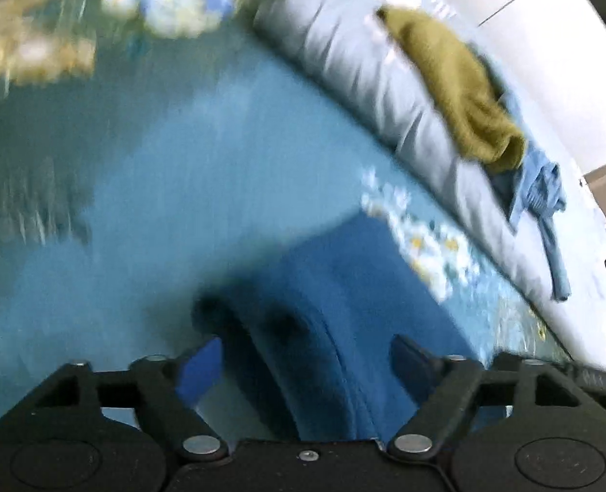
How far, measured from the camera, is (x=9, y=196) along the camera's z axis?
0.671 ft

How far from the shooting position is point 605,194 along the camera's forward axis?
246.8cm

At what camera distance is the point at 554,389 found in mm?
72

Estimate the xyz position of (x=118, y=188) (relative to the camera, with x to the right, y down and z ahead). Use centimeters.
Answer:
(-14.7, -4.6, 26.0)

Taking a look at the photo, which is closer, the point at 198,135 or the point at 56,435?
the point at 56,435

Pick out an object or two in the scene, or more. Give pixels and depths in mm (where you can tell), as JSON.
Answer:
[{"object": "grey quilt", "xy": [353, 65], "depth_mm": 406}, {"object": "olive garment", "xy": [460, 89], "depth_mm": 498}, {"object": "light blue garment", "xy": [541, 201], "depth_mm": 572}, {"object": "teal flowered bedspread", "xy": [208, 180], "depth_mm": 309}, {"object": "folded dark blue fleece garment", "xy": [353, 316]}]

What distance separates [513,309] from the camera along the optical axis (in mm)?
518

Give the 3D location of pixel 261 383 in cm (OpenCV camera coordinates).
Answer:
(-3.3, 10.6, 26.6)

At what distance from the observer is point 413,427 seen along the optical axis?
6.4cm

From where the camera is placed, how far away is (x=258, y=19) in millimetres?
400

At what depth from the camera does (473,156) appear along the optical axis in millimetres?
452

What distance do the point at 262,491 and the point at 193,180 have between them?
0.931 ft

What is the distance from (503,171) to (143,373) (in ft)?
1.838

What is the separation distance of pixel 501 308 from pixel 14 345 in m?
0.597

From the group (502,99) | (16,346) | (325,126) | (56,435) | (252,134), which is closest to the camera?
(56,435)

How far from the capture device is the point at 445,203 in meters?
0.496

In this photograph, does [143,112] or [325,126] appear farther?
[325,126]

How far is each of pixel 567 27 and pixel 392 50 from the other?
55.34 inches
